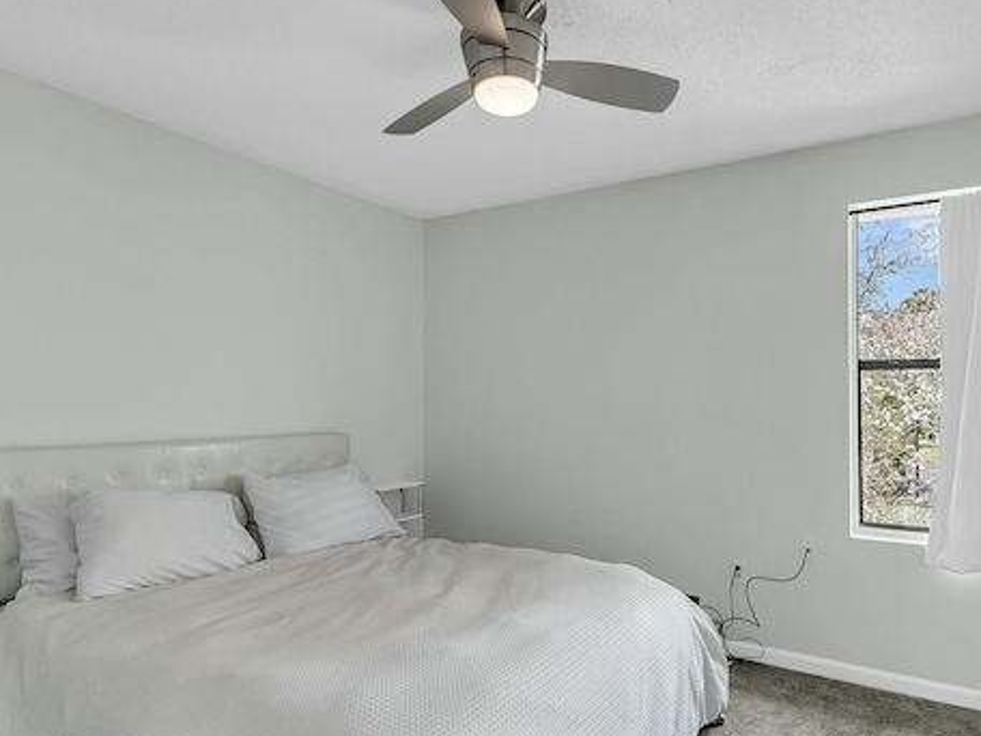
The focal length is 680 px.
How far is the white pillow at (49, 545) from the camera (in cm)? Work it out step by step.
Edges: (42, 493), (48, 594)
Physical size ≈ 35.9 cm
Size in the image = √((48 - 42)² + (594 - 493)²) = 101 px
Distance from the camera = focal length · physical size / size in the image = 680 · 35.9 / 101 = 241.7 cm
